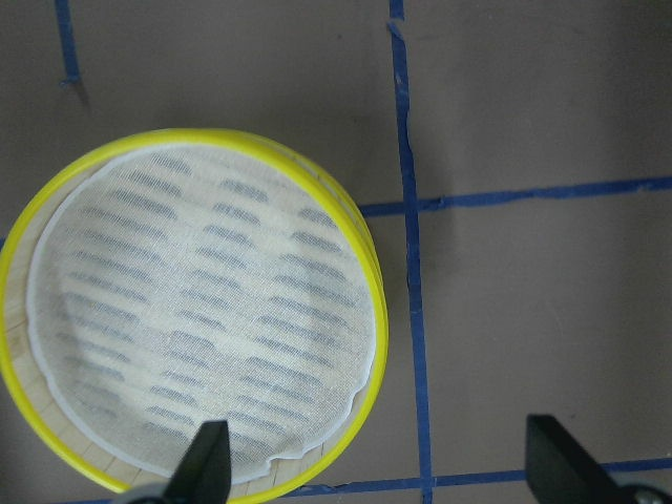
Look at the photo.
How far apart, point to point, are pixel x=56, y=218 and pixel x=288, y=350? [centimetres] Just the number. 15.3
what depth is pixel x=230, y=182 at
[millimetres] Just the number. 280
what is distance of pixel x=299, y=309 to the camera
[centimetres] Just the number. 29.6
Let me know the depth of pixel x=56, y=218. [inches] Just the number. 10.8
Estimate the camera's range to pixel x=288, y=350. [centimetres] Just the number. 30.1
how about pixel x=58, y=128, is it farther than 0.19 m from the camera yes
